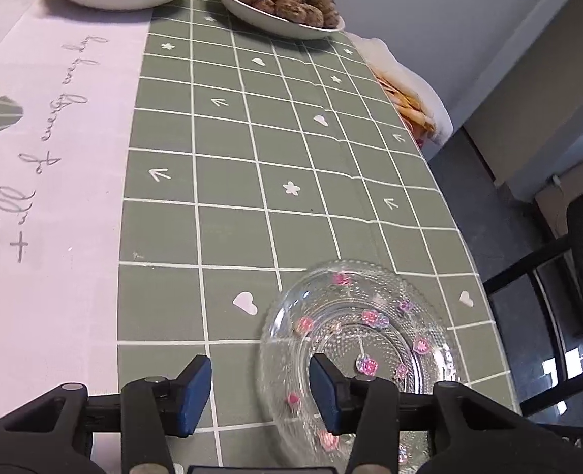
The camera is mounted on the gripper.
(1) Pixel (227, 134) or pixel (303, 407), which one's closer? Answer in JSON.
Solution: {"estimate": "pixel (303, 407)"}
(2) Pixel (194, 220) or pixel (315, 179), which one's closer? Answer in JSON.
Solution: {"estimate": "pixel (194, 220)"}
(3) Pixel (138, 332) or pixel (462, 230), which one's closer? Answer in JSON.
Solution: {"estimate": "pixel (138, 332)"}
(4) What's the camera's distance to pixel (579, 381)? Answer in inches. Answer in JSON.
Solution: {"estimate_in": 22.3}
